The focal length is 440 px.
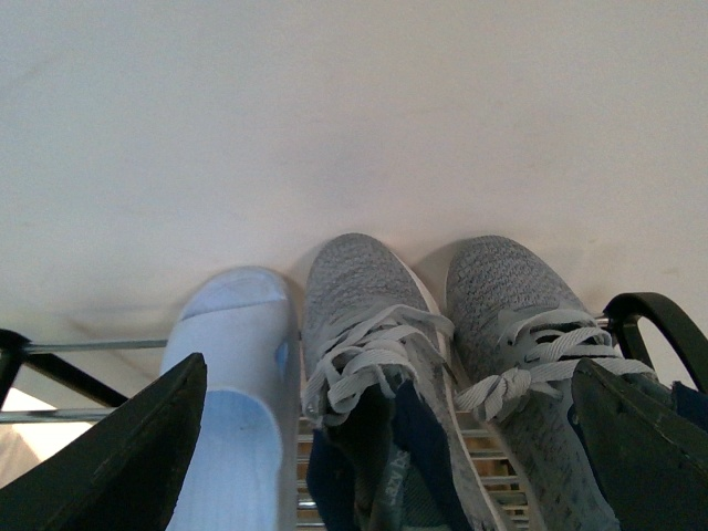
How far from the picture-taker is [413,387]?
17.9 centimetres

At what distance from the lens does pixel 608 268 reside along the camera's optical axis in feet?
1.126

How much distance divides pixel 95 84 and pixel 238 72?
0.071m

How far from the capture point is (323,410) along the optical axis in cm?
19.0

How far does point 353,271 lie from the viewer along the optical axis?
0.883 ft

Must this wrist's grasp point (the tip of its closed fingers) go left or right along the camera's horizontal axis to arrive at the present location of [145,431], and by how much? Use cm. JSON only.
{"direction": "left", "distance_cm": 4.3}

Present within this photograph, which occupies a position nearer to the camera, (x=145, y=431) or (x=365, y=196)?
(x=145, y=431)

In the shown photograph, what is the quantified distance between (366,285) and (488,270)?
79mm

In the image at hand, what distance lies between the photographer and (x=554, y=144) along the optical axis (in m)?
0.243

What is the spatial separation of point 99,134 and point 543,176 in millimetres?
253

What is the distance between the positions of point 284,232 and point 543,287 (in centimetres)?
16.9

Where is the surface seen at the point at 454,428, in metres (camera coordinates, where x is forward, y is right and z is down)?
(0.199, 0.045, 0.072)

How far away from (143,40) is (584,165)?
24.0 centimetres

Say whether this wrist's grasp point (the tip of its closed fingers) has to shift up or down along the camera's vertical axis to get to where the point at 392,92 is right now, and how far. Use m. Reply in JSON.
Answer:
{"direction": "up", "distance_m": 0.110}

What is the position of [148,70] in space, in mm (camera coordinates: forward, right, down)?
(205, -97, -94)

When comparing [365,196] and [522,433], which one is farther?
[365,196]

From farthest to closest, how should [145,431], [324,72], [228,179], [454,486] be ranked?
1. [228,179]
2. [324,72]
3. [454,486]
4. [145,431]

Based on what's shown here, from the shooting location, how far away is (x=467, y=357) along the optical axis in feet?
0.863

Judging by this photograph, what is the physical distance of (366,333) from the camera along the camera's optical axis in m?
0.213

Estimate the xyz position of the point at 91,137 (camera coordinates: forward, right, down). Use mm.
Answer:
(236, -142, -72)

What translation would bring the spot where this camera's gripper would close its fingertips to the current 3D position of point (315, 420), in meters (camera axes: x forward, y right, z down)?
(0.091, -0.025, 0.043)

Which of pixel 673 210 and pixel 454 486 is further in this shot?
pixel 673 210

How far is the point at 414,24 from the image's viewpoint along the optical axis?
7.46 inches

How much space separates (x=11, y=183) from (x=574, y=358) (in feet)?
1.076

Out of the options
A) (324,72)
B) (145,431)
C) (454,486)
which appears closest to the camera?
(145,431)

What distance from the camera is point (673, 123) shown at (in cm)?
23.3

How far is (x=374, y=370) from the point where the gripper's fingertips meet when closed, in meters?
0.092
